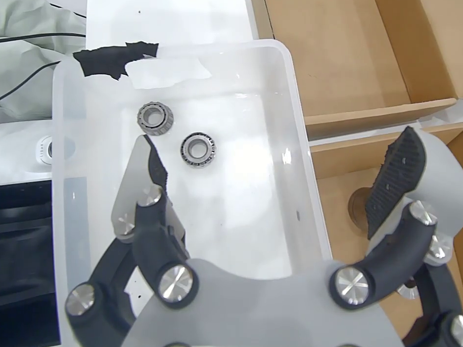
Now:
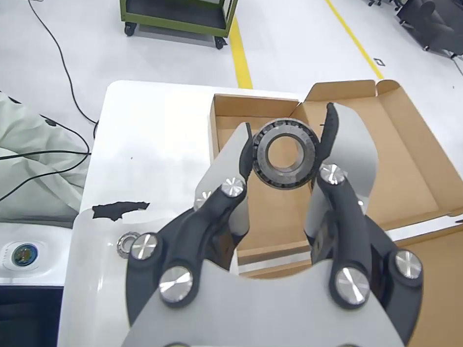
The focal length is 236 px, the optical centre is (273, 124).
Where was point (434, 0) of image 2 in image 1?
out of view
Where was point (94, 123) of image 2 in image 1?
hidden
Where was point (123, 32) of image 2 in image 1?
out of view
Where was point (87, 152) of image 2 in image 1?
hidden
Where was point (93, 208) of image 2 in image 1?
[75, 56]
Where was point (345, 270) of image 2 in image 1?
on the gripper
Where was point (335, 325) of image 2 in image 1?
on the gripper
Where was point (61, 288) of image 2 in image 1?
hidden
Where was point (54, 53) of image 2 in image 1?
out of view
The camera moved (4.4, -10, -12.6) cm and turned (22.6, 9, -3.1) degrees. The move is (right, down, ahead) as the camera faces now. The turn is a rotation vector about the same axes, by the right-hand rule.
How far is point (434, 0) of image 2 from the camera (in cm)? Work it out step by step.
Match in image 1: out of view, so can't triangulate
Estimated depth ≈ 309.3 cm
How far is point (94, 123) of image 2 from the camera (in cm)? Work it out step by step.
Match in image 1: hidden, so can't triangulate
Estimated depth ≈ 106.4 cm
